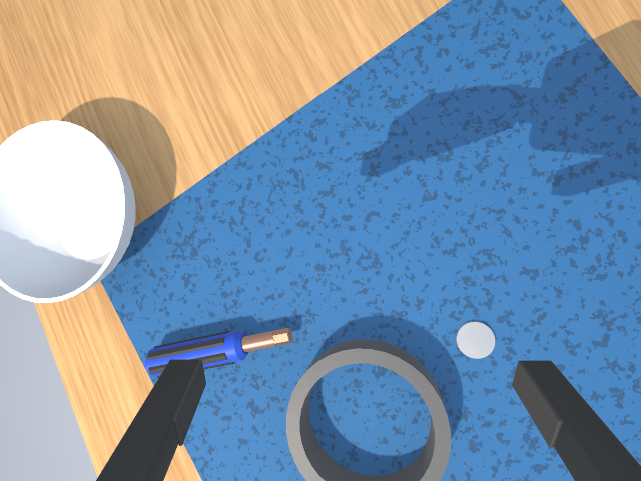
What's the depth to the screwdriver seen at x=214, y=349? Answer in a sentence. The screwdriver seen at x=214, y=349 lies at roughly 233 millimetres from the camera.
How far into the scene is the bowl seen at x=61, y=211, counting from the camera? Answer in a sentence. The range from the camera to the bowl seen at x=61, y=211 is 279 millimetres.
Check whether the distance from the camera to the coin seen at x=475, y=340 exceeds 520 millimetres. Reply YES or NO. NO
